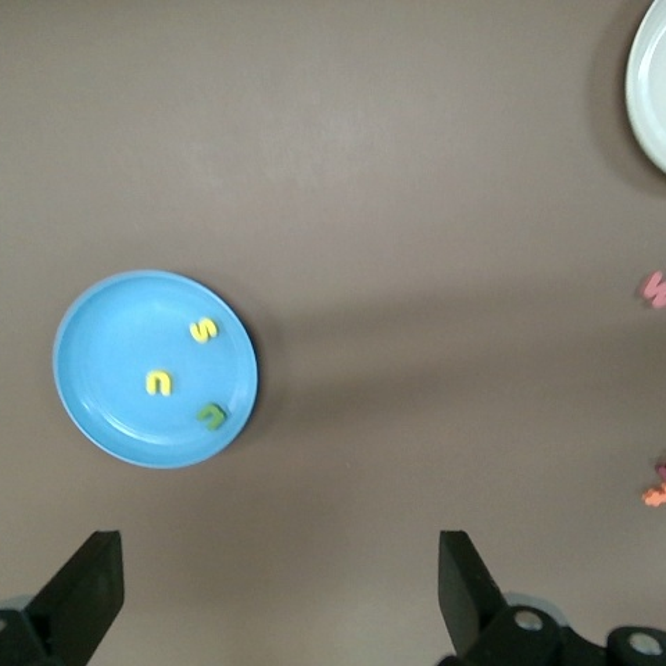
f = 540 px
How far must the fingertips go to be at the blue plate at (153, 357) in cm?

roughly 40.6 cm

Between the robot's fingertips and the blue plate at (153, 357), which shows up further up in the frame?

the blue plate at (153, 357)

